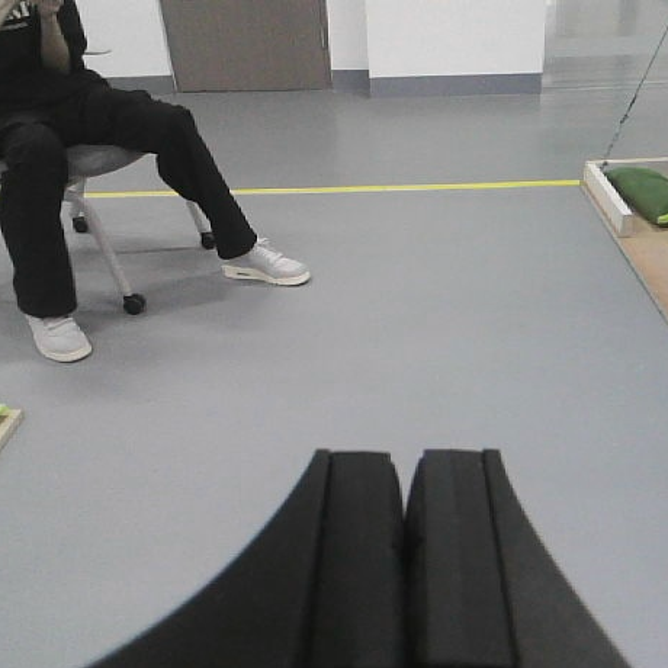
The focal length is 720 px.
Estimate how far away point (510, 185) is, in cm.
278.3
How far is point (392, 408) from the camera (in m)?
1.596
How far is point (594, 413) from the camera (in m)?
1.557
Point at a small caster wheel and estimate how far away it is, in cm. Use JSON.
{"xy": [134, 304], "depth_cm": 198.6}
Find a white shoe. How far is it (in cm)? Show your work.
Pixel: (263, 262)
Endpoints: (264, 281), (269, 245)
Span in the image = sqrt((269 - 264)^2 + (281 - 245)^2) = 36 px
Real span ≈ 10.7 cm
Distance from the camera = focal length * real span / span in the image = 720 * 10.7 / 36 = 214.0 cm
